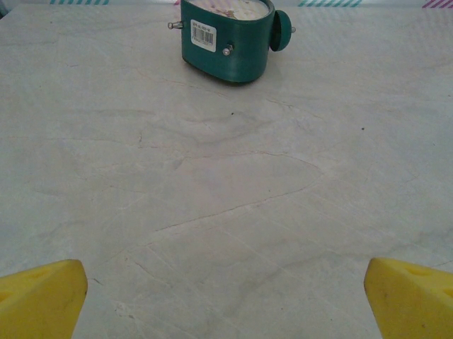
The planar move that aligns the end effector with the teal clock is 0.6 centimetres to the right and 7.0 centimetres up.
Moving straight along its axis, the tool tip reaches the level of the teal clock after 18.0 centimetres.
